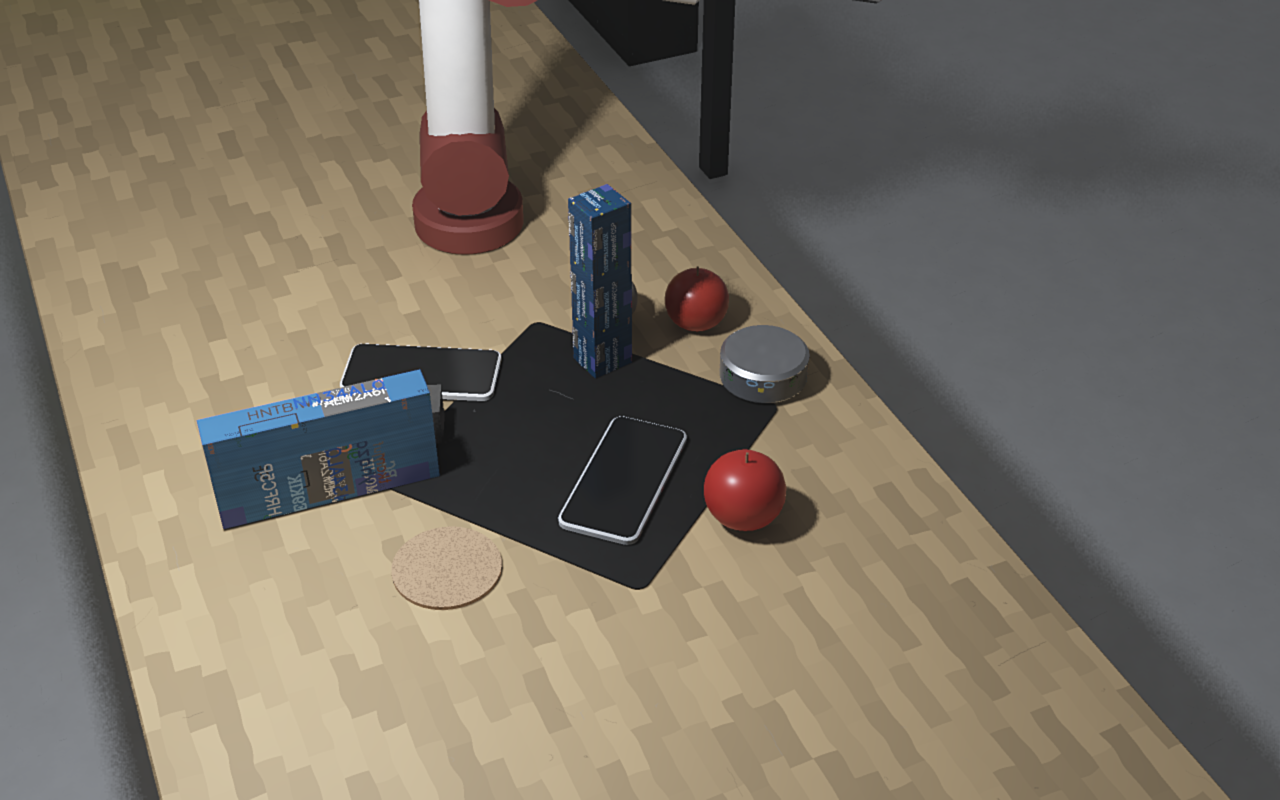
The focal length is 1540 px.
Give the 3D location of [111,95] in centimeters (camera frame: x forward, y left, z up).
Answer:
(191.4, 65.7, 37.8)

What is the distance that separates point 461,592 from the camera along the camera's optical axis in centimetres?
127.7

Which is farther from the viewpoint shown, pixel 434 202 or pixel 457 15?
pixel 434 202

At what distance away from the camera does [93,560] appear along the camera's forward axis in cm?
218.7

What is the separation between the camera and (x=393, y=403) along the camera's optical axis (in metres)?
1.315

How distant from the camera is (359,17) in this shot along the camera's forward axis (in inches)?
81.64

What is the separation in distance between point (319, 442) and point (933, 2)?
2578mm

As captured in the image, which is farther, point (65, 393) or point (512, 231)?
point (512, 231)

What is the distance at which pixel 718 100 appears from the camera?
2.839m

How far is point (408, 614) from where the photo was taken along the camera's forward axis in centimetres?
126.4

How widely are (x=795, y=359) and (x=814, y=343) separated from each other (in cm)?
8.5

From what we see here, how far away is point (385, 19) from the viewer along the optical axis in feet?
6.789

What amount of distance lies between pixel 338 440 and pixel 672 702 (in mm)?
368

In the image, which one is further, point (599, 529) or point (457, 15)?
point (457, 15)

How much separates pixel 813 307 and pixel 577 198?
129.7cm

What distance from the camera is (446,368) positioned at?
4.888ft

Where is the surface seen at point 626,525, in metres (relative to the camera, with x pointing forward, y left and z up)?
(1.328, 0.012, -0.108)
